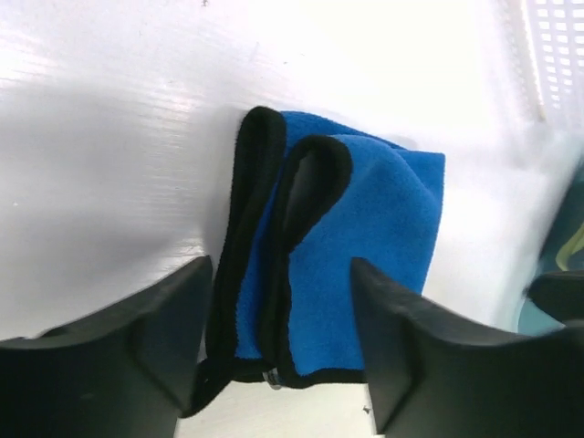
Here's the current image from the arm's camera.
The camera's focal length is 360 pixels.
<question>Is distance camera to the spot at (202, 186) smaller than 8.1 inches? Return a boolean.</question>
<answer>true</answer>
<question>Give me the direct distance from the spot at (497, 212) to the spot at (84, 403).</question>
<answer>14.7 inches</answer>
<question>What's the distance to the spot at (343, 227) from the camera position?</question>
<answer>7.6 inches</answer>
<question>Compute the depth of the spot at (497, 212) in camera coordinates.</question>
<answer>13.7 inches</answer>
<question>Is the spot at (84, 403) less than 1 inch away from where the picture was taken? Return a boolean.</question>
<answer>false</answer>
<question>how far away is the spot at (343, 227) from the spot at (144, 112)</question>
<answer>4.4 inches</answer>
